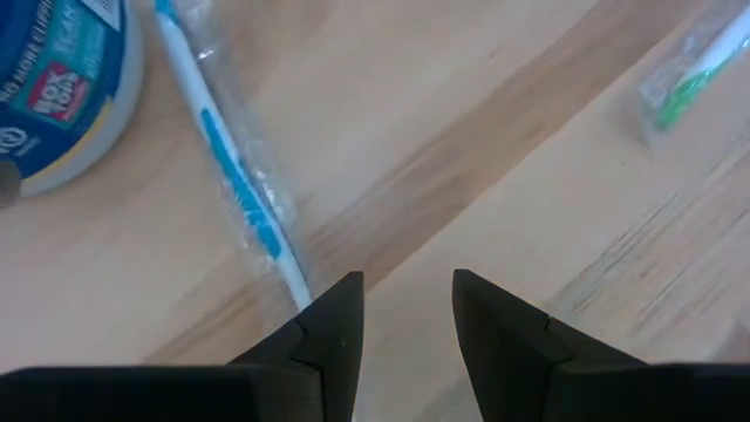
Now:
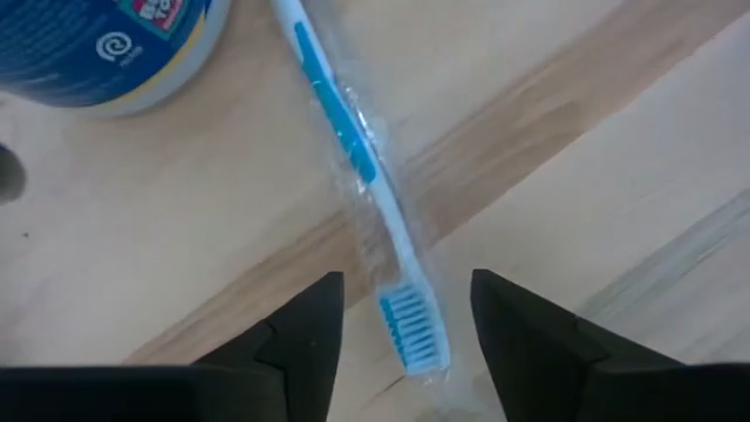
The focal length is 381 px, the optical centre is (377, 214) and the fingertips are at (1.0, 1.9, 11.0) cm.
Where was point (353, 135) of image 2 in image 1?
[259, 214]
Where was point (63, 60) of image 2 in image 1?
out of view
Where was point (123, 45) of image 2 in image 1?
[17, 138]
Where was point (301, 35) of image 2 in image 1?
[207, 121]
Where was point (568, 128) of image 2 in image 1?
[457, 200]
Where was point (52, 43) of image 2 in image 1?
out of view
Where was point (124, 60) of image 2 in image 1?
[20, 151]
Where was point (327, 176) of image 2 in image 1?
[234, 253]
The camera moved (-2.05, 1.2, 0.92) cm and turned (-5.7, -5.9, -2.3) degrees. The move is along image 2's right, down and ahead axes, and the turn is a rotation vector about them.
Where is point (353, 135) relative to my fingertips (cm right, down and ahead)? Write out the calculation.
In image 1: (259, 214)
Lens distortion: small
Without the rotation = (259, 214) rotated by (5.7, 5.9, 2.3) degrees = (301, 173)
Shift in x = 301 - 353 = -52 px
Pixels from centre = 301 - 377 = -76 px
Depth = (focal length · move right - pixels from centre · move ahead) / shift = (381 · (-2.05) - (-76) · 0.92) / (-52) = (-781.05 - (-69.92)) / (-52) = -711.13 / (-52) = 13.7 cm
Right of the camera = (x - centre x) · depth / focal length = (353 - 377) · 13.7 / 381 = -0.9 cm
Down from the camera = (y - centre y) · depth / focal length = (135 - 214) · 13.7 / 381 = -2.8 cm
From the fingertips = (right, down, depth) - fingertips = (-0.9, -2.8, 13.7) - (1.0, 1.9, 11.0) = (-1.9, -4.7, 2.7) cm
Between the fingers? no
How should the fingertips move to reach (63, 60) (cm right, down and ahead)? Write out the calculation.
In image 1: out of view, so can't triangulate
Depth by eye ≈ 11.0 cm
Right of the camera = (x - centre x) · depth / focal length = (63 - 377) · 11.0 / 381 = -9.1 cm
Down from the camera = (y - centre y) · depth / focal length = (60 - 214) · 11.0 / 381 = -4.4 cm
From the fingertips = (right, down, depth) - fingertips = (-9.1, -4.4, 11.0) - (1.0, 1.9, 11.0) = (-10.1, -6.3, 0.0) cm
Between the fingers? no
